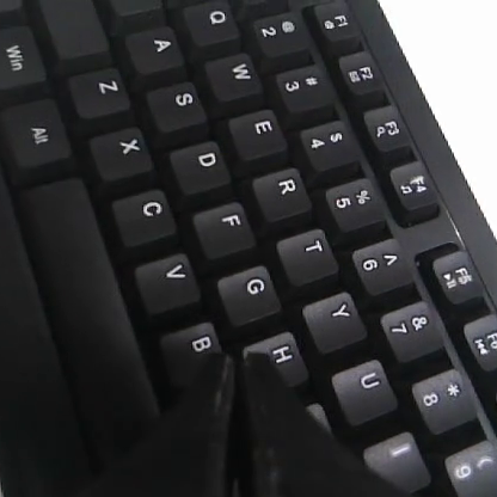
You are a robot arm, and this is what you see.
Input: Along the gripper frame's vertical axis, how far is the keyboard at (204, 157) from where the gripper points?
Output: 45 mm up.
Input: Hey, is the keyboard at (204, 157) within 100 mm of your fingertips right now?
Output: Yes.
